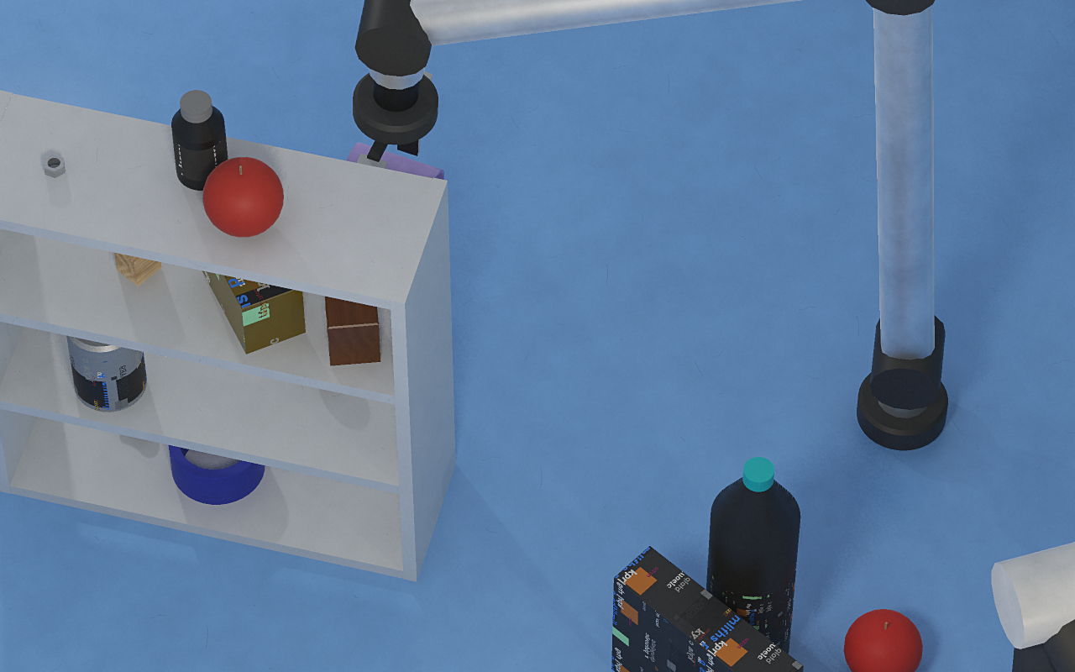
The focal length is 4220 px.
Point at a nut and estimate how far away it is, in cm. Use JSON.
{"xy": [54, 161], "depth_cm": 407.1}
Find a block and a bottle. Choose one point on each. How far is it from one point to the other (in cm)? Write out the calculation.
Block: at (352, 332), depth ≈ 407.8 cm
Bottle: at (197, 139), depth ≈ 399.6 cm
Difference across the image ≈ 23.2 cm
Depth difference = 407.8 − 399.6 = 8.2 cm
Straight-line distance = √(difference across the image² + depth difference²) = √(23.2² + 8.2²) = 24.6 cm
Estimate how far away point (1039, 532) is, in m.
4.389
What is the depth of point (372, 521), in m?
4.382
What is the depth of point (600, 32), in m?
4.799
